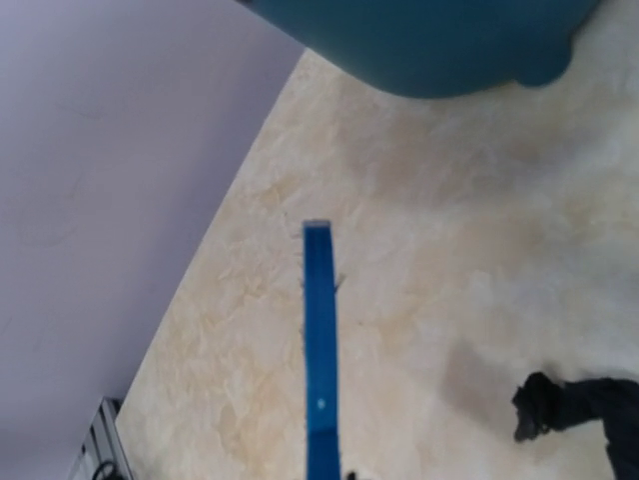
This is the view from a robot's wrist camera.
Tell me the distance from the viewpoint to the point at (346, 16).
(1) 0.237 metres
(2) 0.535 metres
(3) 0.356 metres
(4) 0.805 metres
(1)
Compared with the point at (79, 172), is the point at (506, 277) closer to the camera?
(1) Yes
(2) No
(1)
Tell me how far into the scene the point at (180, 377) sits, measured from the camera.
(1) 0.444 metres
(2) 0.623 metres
(1)
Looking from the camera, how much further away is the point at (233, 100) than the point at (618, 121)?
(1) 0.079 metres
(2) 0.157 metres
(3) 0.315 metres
(3)
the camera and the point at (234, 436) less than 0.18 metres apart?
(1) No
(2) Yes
(1)
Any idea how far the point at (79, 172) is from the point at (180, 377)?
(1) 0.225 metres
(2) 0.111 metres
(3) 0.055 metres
(1)
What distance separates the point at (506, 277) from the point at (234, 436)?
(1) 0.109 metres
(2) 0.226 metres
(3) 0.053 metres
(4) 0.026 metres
(2)
